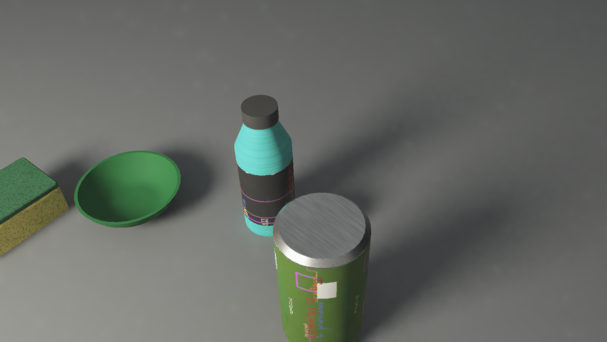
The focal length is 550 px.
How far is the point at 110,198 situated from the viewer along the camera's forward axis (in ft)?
1.810

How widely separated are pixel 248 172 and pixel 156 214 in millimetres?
109

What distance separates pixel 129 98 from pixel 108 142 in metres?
0.086

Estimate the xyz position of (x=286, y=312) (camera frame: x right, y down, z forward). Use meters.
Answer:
(-0.013, 0.104, 0.404)

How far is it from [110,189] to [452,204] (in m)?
0.345

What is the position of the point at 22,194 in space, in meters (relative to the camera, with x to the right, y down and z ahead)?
(-0.263, 0.022, 0.510)

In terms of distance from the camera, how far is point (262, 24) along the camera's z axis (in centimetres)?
80.9

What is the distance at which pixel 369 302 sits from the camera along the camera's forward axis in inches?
18.13

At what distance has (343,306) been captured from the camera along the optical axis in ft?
1.243

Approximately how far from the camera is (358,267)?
0.358 m

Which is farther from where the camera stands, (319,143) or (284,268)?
(319,143)

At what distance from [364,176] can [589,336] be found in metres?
0.248

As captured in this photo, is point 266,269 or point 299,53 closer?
point 266,269

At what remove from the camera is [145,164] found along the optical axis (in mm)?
568

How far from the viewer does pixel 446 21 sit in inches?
31.55

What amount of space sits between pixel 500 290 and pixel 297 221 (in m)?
0.210

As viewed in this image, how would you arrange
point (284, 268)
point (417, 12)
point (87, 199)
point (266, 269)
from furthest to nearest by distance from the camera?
point (417, 12) → point (87, 199) → point (266, 269) → point (284, 268)

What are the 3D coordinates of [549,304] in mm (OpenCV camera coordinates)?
(205, 111, 455)

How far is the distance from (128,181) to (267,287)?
0.197 m

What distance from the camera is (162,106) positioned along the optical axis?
0.669 meters

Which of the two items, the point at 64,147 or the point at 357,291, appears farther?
the point at 64,147

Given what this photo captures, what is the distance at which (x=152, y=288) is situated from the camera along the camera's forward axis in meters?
0.477

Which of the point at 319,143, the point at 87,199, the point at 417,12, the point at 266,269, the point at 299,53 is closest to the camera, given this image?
the point at 266,269
